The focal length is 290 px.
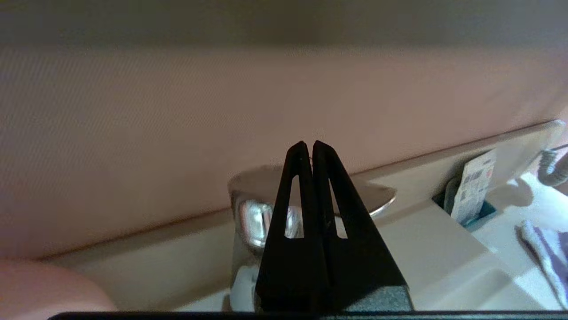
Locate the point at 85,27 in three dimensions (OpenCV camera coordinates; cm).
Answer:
(-9.5, -6.6, 13.5)

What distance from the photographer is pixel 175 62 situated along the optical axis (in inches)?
6.39

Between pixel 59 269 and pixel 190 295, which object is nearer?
pixel 59 269

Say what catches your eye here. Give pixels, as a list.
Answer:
- faucet handle (377, 196)

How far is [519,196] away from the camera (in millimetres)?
526

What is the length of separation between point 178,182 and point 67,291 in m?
0.09

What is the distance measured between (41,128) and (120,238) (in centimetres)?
10.2

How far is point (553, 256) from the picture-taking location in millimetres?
411

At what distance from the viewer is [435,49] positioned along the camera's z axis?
255 millimetres

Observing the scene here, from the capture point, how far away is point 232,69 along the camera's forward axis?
181 mm

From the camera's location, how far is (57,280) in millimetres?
156

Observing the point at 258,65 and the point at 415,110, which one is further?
the point at 415,110

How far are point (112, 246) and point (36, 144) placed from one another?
0.304 ft

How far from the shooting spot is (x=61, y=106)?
0.15 metres

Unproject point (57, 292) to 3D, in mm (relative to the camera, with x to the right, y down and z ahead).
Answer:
(-120, 67, 150)

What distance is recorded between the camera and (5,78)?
132mm

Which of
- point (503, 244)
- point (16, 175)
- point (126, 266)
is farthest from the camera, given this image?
point (503, 244)

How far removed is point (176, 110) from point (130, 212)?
0.09 m
